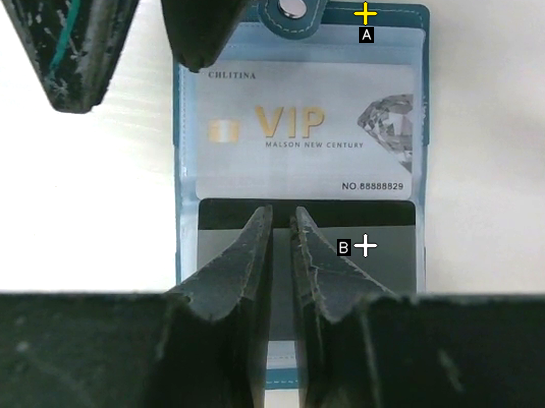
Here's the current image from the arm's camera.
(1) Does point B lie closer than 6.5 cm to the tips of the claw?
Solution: Yes
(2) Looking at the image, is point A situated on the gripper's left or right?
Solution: right
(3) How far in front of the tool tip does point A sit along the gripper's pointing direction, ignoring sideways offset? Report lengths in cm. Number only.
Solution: 8
